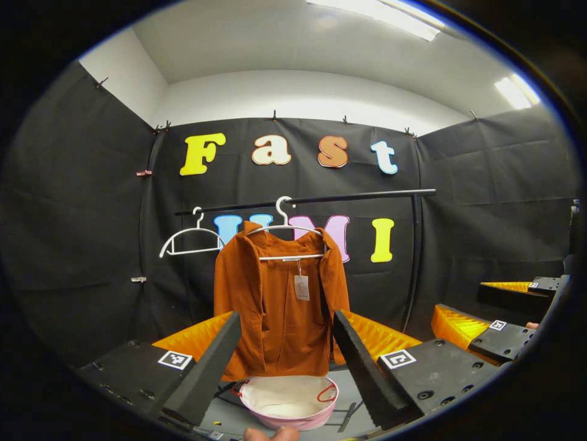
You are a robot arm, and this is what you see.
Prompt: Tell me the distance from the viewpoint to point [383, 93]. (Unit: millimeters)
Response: Around 1272 mm.

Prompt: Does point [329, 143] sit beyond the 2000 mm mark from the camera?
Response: No.

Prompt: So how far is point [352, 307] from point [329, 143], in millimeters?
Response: Around 1169 mm.

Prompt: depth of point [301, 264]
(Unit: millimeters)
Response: Around 590 mm.

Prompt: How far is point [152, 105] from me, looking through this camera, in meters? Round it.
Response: Around 1.15 m.

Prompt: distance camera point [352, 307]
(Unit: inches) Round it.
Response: Around 40 in.

